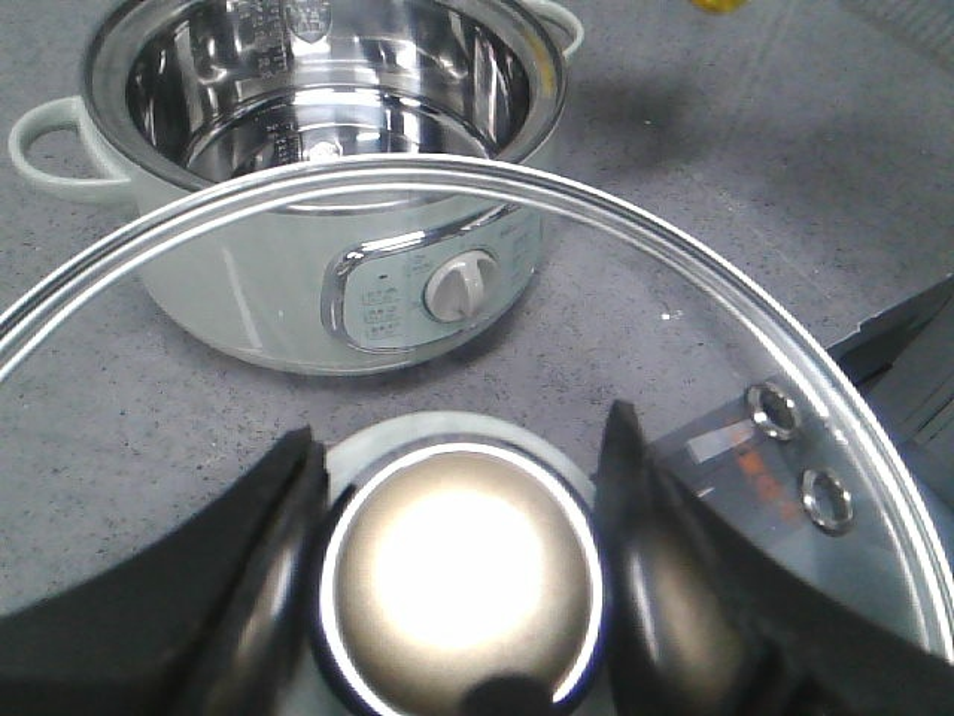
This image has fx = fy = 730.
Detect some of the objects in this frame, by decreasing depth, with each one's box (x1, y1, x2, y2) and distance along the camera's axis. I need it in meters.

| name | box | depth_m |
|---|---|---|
| electric cooking pot | [9, 0, 583, 374] | 0.422 |
| electric cooking pot | [0, 155, 954, 716] | 0.102 |

